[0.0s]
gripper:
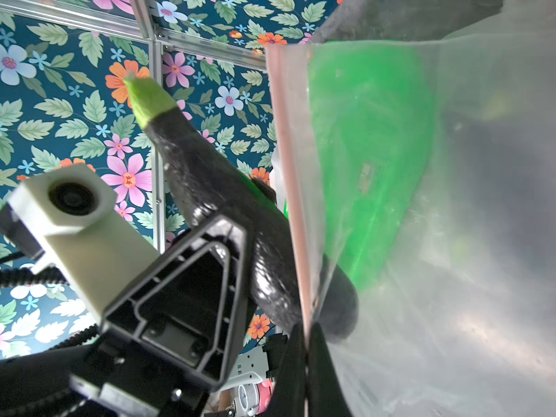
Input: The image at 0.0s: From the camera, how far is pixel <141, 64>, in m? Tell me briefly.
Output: Roughly 0.70 m from the viewpoint.
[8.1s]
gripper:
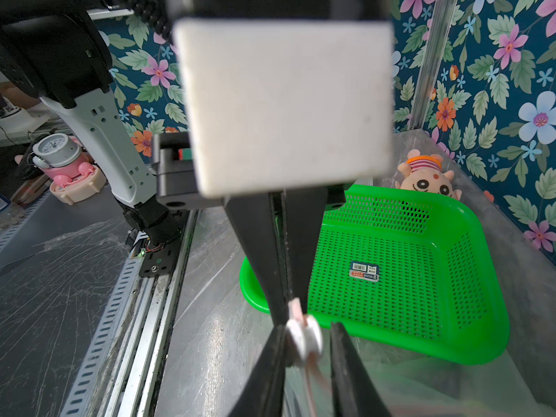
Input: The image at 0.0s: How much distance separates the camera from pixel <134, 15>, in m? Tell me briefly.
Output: Roughly 0.62 m.
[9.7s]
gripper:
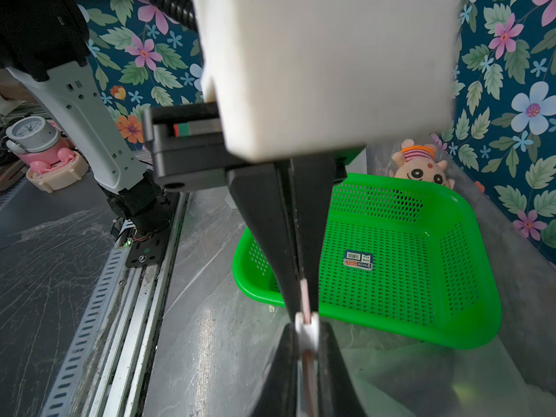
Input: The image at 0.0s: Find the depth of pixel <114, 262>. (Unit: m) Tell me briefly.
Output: 0.15 m from the camera.
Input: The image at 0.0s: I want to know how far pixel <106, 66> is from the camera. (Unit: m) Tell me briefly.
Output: Roughly 0.68 m.
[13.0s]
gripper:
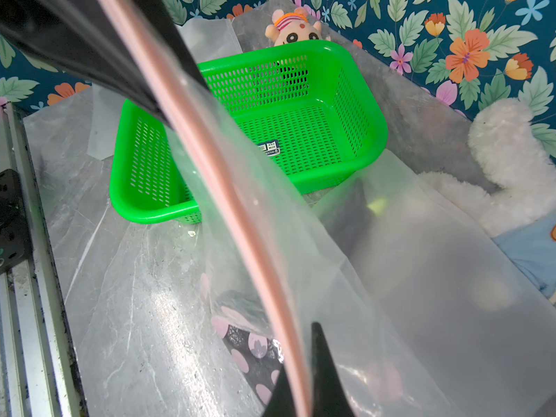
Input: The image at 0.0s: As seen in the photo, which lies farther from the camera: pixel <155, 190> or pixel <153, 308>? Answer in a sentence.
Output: The farther one is pixel <155, 190>.
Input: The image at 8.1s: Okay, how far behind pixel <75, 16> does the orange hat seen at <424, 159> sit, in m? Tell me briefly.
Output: 0.25 m.
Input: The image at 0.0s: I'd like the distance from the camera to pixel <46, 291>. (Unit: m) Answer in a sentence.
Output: It's about 0.71 m away.
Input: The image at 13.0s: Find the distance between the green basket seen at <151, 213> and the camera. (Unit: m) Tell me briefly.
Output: About 0.30 m.
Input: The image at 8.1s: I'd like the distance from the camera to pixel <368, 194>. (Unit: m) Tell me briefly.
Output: About 0.47 m from the camera.
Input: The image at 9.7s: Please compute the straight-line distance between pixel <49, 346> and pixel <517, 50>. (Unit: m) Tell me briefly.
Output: Approximately 0.98 m.
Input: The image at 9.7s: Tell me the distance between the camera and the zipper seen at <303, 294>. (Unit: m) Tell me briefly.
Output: Looks like 0.09 m.
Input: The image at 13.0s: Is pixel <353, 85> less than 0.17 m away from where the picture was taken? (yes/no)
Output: no
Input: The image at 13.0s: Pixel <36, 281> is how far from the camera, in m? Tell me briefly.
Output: Estimated at 0.40 m.
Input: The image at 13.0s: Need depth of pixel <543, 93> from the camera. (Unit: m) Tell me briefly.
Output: Estimated at 0.31 m.
